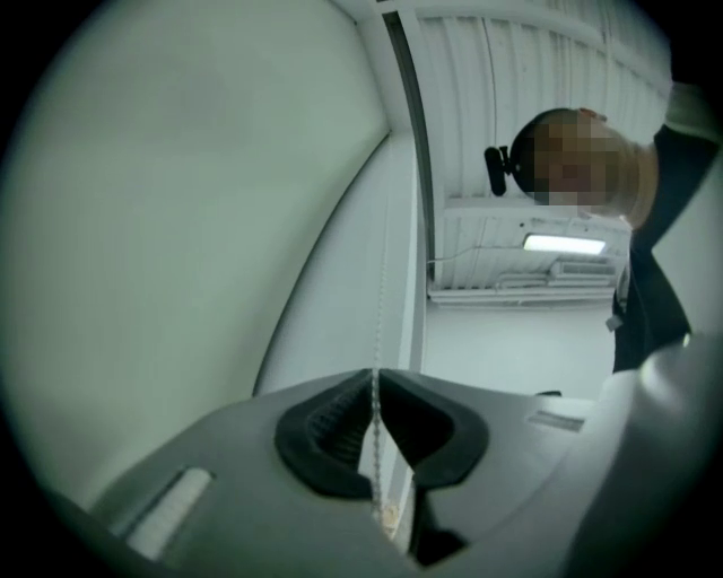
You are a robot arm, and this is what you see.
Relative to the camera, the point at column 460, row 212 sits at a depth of 140 centimeters.
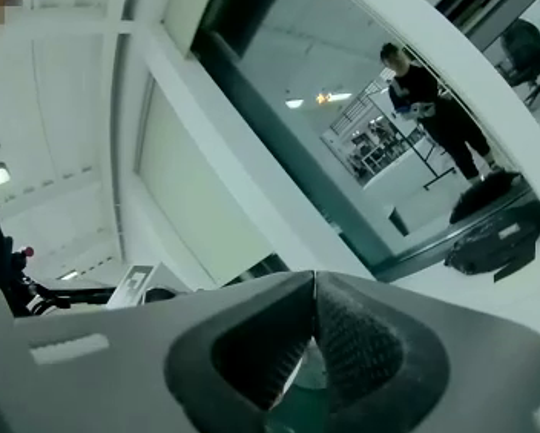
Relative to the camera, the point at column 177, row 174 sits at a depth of 184 centimeters.
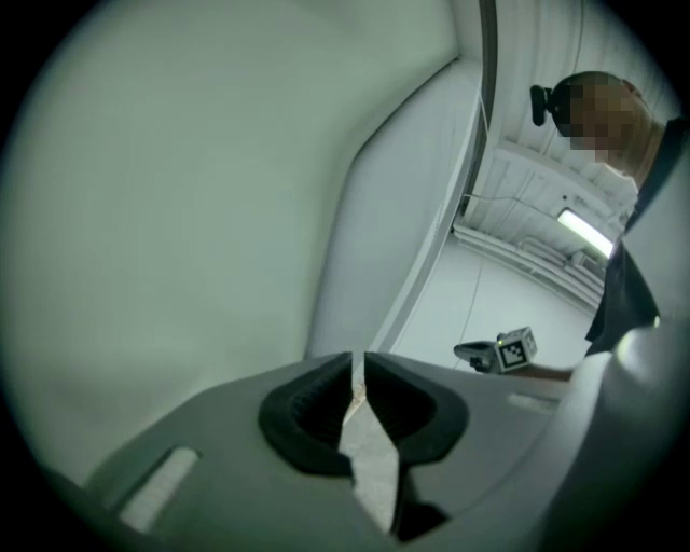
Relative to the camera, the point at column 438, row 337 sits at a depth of 210 centimeters.
